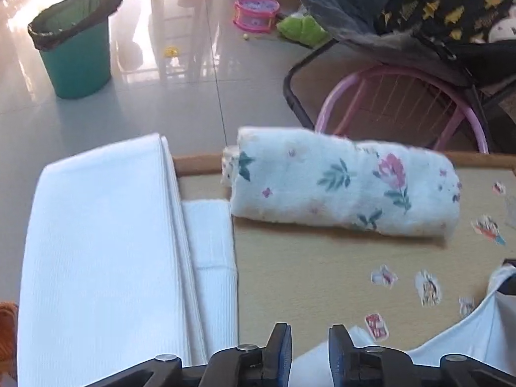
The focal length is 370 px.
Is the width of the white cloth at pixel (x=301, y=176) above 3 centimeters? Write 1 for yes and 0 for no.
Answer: 1
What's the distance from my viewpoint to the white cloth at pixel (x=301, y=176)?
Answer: about 25.3 centimeters
